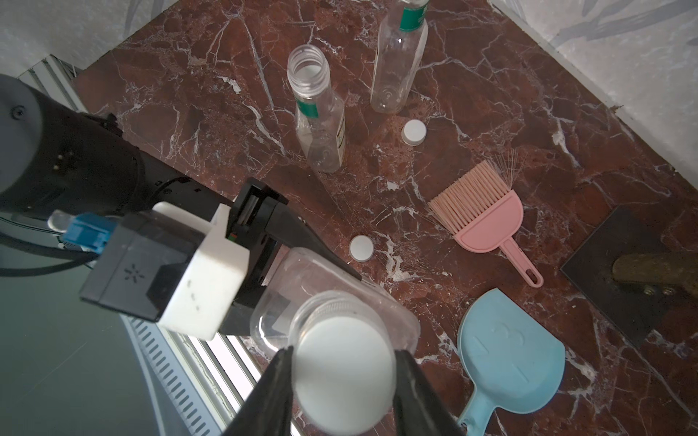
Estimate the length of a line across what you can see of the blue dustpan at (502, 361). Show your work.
Physical span ≈ 14.3 cm
Edge pixels: (462, 362), (564, 361)
Span in the image = sqrt((564 - 462)^2 + (362 - 361)^2) = 102 px
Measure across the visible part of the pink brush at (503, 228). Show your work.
Physical span ≈ 9.9 cm
Edge pixels: (474, 252), (523, 213)
Span in the image = sqrt((523 - 474)^2 + (252 - 213)^2) = 63 px
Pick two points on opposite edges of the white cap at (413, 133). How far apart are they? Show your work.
Physical span ≈ 4.4 cm
Edge pixels: (408, 144), (420, 120)
Span in the image = sqrt((420 - 408)^2 + (144 - 120)^2) = 27 px
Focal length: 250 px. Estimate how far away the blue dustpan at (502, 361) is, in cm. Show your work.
Distance from the camera = focal length * physical span / span in the image = 250 * 14.3 / 102 = 35.0 cm
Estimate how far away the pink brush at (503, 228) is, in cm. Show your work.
Distance from the camera = focal length * physical span / span in the image = 250 * 9.9 / 63 = 39.3 cm
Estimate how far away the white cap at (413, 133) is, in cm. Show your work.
Distance from the camera = focal length * physical span / span in the image = 250 * 4.4 / 27 = 40.7 cm
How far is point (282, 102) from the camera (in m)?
0.447
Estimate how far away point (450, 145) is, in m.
0.423
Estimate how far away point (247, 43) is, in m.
0.469
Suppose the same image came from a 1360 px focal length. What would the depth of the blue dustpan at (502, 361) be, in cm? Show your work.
Distance from the camera = focal length * physical span / span in the image = 1360 * 14.3 / 102 = 190.7 cm
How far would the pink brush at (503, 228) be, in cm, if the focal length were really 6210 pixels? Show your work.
Distance from the camera = focal length * physical span / span in the image = 6210 * 9.9 / 63 = 975.9 cm
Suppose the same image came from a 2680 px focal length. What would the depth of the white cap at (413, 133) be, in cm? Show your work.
Distance from the camera = focal length * physical span / span in the image = 2680 * 4.4 / 27 = 436.7 cm
